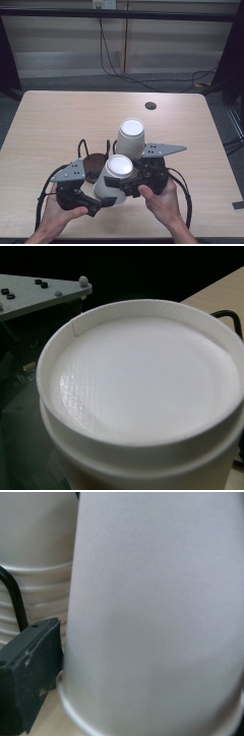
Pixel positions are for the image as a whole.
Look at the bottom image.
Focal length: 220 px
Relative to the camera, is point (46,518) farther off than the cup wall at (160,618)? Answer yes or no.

Yes

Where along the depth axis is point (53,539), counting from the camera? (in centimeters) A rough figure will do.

About 14 centimeters

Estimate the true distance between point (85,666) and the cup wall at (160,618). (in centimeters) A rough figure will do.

About 3 centimeters

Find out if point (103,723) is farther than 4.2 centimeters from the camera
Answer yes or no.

Yes

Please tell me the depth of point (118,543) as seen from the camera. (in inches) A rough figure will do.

About 3 inches

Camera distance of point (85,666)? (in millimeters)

About 75 millimeters

